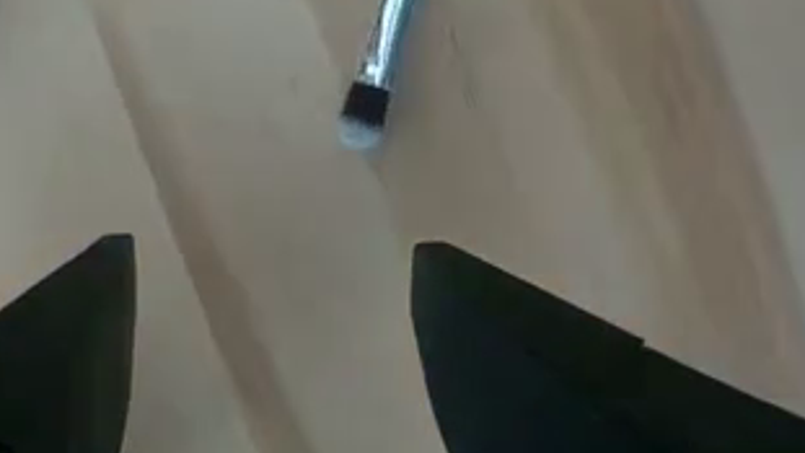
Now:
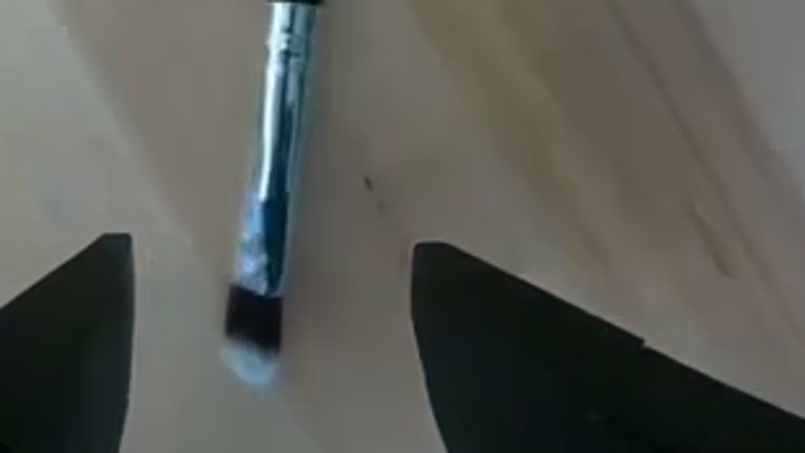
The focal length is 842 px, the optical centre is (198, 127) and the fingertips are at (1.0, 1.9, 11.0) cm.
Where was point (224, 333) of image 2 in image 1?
[339, 117]
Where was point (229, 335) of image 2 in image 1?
[343, 118]
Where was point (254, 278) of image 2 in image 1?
[372, 78]
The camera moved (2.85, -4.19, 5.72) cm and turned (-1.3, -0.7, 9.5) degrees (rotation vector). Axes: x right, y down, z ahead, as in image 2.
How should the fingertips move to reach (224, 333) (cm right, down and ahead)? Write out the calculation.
Match in image 1: (339, 117)
Lens distortion: small
Without the rotation = (339, 117) rotated by (1.3, 0.7, -9.5) degrees = (344, 74)
Disparity in y = 74 − 333 = -259 px
Pixels from centre = 74 − 127 = -53 px
Depth = (focal length × move down − pixels from centre × move ahead) ÷ disparity = (842 × (-4.19) − (-53) × 5.72) ÷ (-259) = (-3527.98 − (-303.16)) ÷ (-259) = -3224.82 ÷ (-259) = 12.5 cm
Right of the camera = (x − centre x) × depth ÷ focal length = (224 − 198) × 12.5 ÷ 842 = 0.4 cm
Down from the camera = (y − centre y) × depth ÷ focal length = (333 − 127) × 12.5 ÷ 842 = 3.1 cm
From the fingertips = (right, down, depth) − fingertips = (0.4, 3.1, 12.5) − (1.0, 1.9, 11.0) = (-0.6, 1.2, 1.5) cm
Would the fingertips close on that exact spot? maybe
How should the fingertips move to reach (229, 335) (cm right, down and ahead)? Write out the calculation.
Match in image 1: (343, 118)
Lens distortion: small
Without the rotation = (343, 118) rotated by (1.3, 0.7, -9.5) degrees = (349, 74)
Disparity in y = 74 − 335 = -261 px
Pixels from centre = 74 − 127 = -53 px
Depth = (focal length × move down − pixels from centre × move ahead) ÷ disparity = (842 × (-4.19) − (-53) × 5.72) ÷ (-261) = (-3527.98 − (-303.16)) ÷ (-261) = -3224.82 ÷ (-261) = 12.4 cm
Right of the camera = (x − centre x) × depth ÷ focal length = (229 − 198) × 12.4 ÷ 842 = 0.5 cm
Down from the camera = (y − centre y) × depth ÷ focal length = (335 − 127) × 12.4 ÷ 842 = 3.1 cm
From the fingertips = (right, down, depth) − fingertips = (0.5, 3.1, 12.4) − (1.0, 1.9, 11.0) = (-0.5, 1.2, 1.4) cm
Would the fingertips close on that exact spot? maybe
